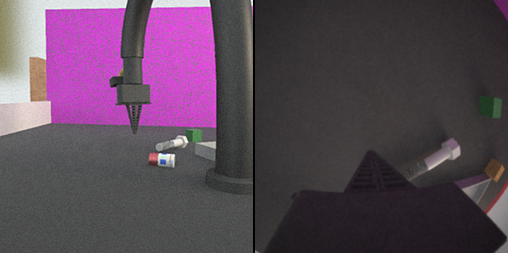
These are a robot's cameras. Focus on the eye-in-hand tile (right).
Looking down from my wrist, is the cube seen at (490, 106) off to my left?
no
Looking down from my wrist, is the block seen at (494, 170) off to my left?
no
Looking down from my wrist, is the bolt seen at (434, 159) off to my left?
no
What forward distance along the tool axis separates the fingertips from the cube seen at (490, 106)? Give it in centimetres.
about 1.5 centimetres
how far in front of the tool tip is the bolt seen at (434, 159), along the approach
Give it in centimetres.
about 2.3 centimetres
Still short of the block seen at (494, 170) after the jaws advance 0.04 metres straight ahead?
no
